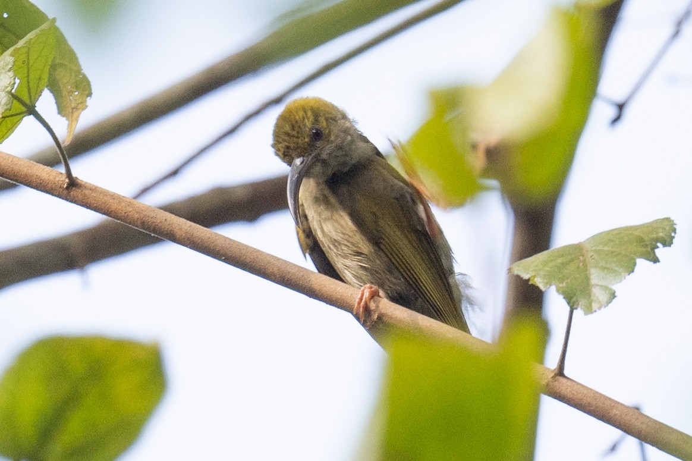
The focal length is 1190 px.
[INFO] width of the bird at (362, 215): 0.05 meters
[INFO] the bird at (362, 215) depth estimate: 0.43 meters
